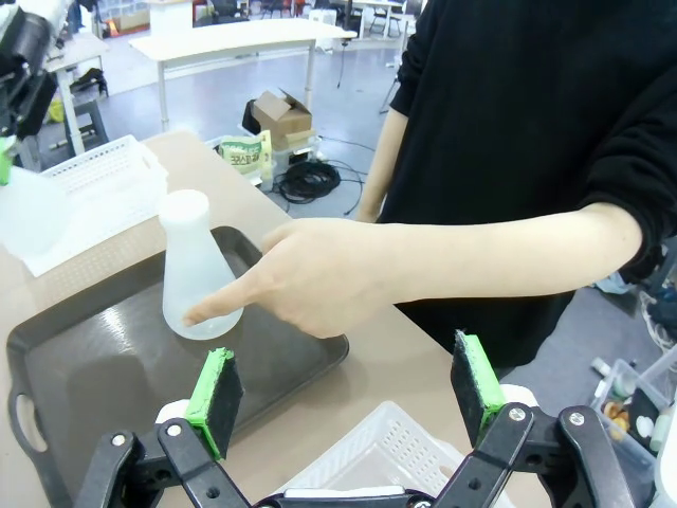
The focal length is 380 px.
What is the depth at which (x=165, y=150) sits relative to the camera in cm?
75.8

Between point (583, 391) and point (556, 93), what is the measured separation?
1411mm

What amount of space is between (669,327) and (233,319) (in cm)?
219.5

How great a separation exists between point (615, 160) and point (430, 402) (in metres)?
0.328

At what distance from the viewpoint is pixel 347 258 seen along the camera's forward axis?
25.1cm

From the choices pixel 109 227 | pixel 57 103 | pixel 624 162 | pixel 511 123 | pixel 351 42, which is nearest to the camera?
pixel 624 162

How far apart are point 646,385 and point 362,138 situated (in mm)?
2308

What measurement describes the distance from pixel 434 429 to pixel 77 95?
3923mm

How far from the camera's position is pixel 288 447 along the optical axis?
365mm

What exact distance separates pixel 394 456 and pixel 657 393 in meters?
1.459

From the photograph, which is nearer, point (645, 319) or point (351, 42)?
point (645, 319)

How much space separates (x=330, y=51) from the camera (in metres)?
4.399

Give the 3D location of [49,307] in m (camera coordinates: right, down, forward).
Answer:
(-0.385, 0.058, 0.406)

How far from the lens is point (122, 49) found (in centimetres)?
444.7

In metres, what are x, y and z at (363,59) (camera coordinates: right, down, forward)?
(0.296, -2.484, 4.245)

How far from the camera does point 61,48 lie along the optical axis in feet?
5.543

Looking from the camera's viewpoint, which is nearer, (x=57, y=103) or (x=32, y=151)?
(x=32, y=151)

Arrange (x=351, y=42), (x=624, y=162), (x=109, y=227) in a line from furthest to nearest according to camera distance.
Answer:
(x=351, y=42)
(x=109, y=227)
(x=624, y=162)

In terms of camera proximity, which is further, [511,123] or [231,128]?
[231,128]

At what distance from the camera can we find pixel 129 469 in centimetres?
7.9

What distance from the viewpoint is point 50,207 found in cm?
32.1

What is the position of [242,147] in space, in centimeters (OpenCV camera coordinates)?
(-46.1, -55.4, 175.0)

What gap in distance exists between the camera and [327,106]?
3008mm
